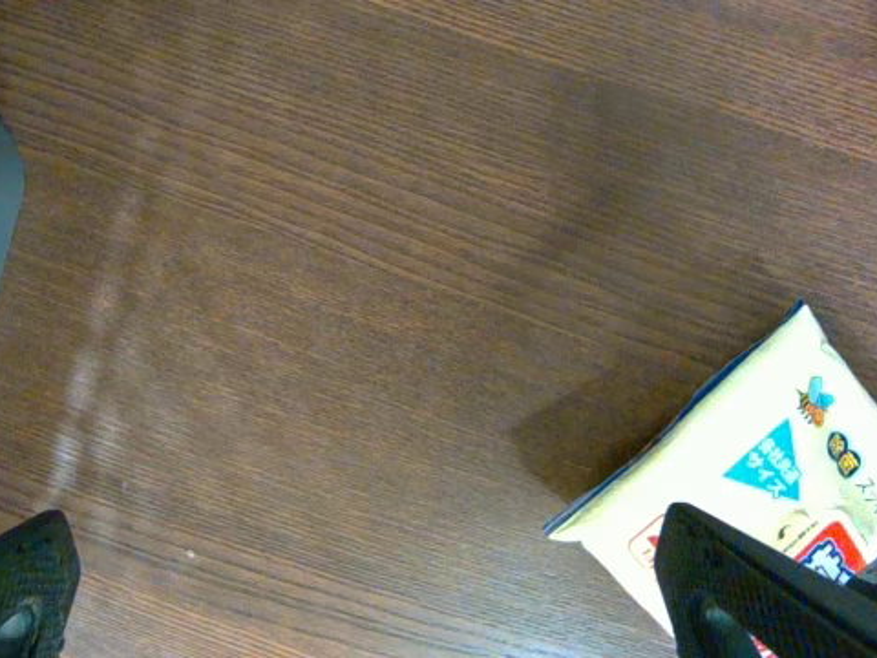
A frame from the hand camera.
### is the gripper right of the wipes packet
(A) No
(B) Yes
A

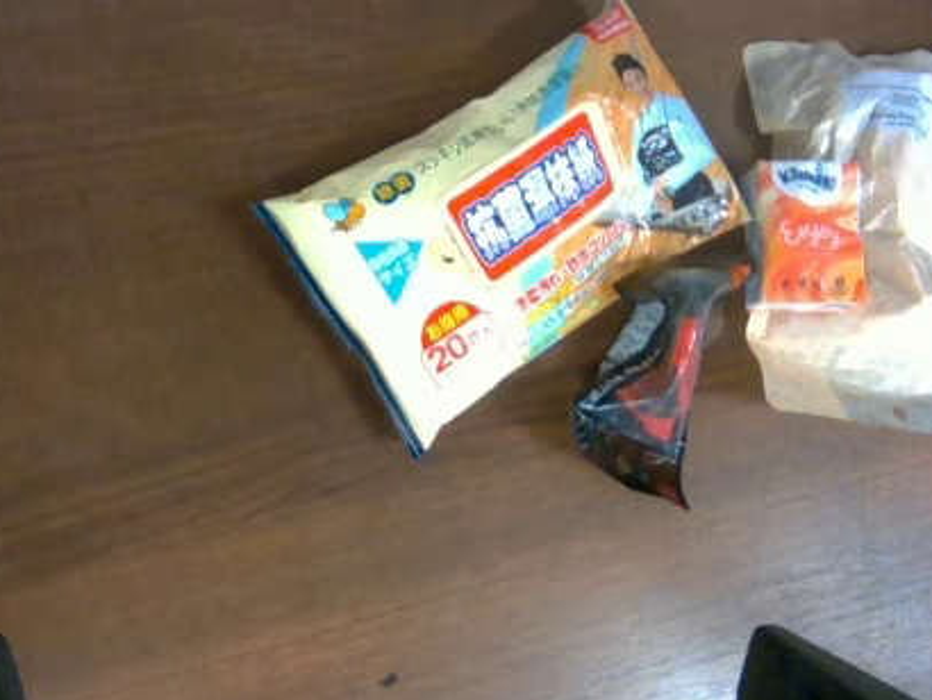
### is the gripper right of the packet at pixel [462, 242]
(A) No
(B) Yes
A

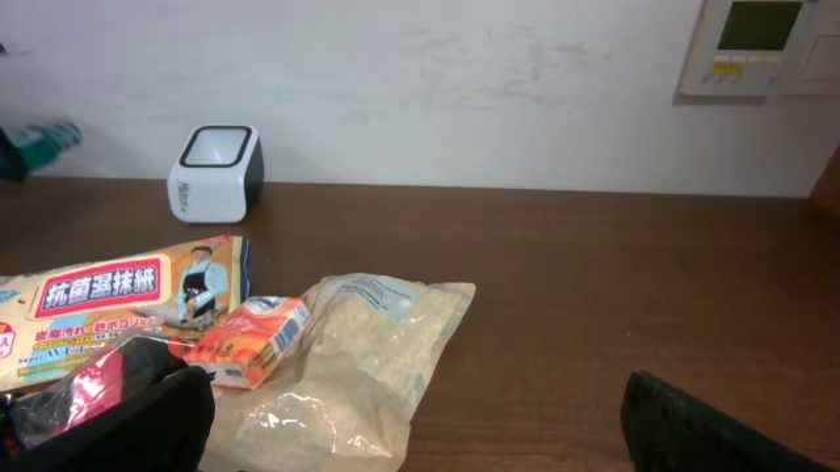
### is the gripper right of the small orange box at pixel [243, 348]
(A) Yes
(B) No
A

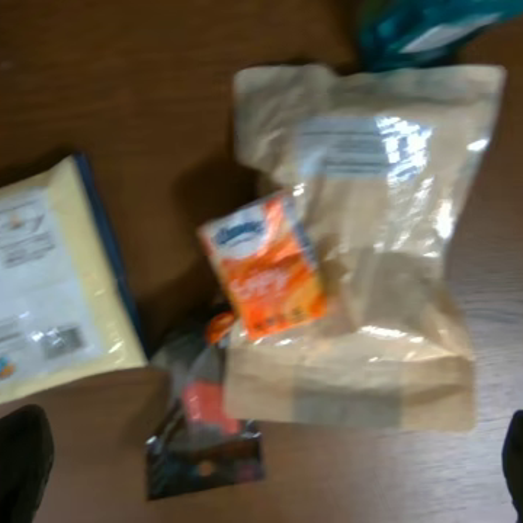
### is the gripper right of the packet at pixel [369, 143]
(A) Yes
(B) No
B

